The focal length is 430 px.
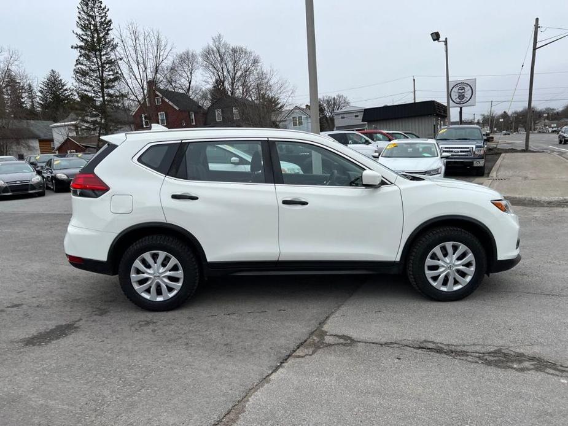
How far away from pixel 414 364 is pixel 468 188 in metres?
2.10

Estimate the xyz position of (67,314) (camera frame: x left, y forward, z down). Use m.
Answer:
(2.26, 4.47, 1.06)

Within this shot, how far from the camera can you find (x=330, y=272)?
4383 mm

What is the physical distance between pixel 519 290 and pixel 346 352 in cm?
248

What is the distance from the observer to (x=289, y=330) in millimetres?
3912

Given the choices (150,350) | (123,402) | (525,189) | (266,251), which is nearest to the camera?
(123,402)

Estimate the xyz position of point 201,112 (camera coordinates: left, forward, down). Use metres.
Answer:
(11.39, 59.31, -13.99)

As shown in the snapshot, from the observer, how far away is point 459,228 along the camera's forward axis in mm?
4379

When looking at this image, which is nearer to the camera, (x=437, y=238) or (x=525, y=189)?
(x=437, y=238)

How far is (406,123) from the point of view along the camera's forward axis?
4531cm

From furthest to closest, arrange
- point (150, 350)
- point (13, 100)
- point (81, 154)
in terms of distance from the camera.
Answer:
point (13, 100)
point (81, 154)
point (150, 350)

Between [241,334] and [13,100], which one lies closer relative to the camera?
[241,334]

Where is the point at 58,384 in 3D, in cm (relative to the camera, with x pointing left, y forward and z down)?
(163, 310, 124)

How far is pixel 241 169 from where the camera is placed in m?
4.42

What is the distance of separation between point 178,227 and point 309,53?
7.05 m

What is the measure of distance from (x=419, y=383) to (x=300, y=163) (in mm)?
2389

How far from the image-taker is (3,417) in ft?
8.95

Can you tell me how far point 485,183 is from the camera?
13.3 meters

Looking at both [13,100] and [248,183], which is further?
[13,100]

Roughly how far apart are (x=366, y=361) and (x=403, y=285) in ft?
6.24

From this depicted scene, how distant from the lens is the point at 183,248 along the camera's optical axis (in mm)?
4301

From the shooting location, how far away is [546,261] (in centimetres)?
579

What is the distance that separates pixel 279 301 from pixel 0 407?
259 cm
